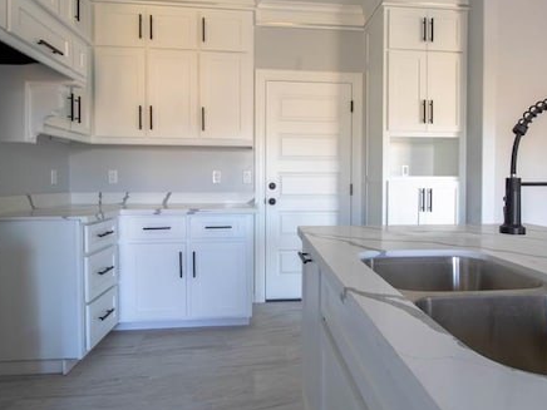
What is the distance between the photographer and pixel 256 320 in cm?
288

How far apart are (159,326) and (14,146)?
60.9 inches

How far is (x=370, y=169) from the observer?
309 centimetres

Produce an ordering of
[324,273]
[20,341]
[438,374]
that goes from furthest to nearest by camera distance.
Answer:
[20,341] → [324,273] → [438,374]

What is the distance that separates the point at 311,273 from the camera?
4.29 feet

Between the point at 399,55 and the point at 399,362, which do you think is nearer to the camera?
the point at 399,362

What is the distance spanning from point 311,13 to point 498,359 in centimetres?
310

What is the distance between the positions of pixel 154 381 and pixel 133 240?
0.97 m

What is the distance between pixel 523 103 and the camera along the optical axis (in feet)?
10.1

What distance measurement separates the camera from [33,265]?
2.06m

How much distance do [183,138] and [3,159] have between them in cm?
114

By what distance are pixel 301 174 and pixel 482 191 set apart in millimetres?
1465

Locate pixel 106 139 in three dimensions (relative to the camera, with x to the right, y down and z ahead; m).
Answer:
(-1.28, -0.51, 2.84)

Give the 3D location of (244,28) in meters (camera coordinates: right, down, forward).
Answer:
(-0.23, -1.42, 2.86)

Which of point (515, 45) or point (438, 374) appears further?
point (515, 45)

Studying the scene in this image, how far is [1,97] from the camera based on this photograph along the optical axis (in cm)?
201

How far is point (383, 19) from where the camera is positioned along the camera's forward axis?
2.72 metres

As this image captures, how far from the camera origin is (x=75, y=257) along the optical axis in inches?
82.6

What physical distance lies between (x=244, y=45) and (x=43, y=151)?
1.67 metres

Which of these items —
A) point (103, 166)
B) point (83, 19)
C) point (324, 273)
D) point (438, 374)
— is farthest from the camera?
point (103, 166)

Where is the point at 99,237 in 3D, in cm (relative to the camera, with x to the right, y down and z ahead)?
(-107, 20, 231)

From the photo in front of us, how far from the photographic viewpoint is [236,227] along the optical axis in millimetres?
2686

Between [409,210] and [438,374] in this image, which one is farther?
[409,210]
